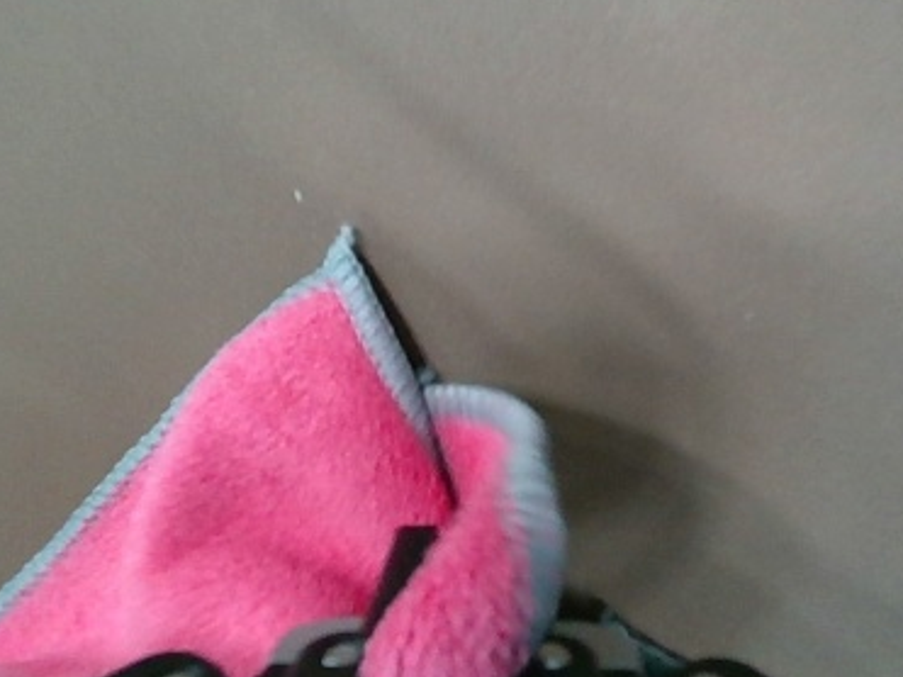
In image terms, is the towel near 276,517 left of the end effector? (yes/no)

yes

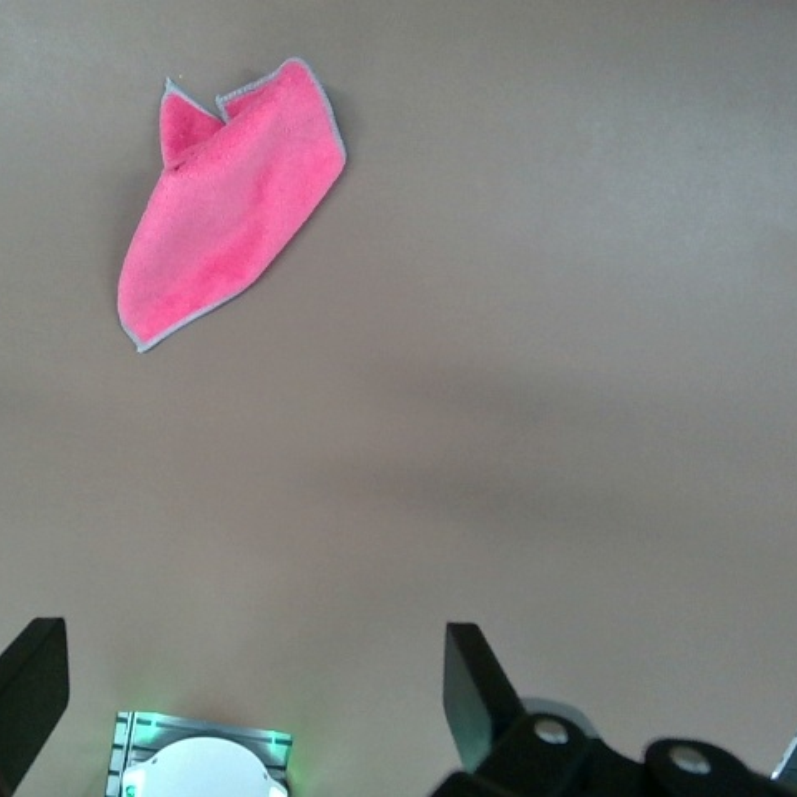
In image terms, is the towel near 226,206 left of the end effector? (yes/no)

yes

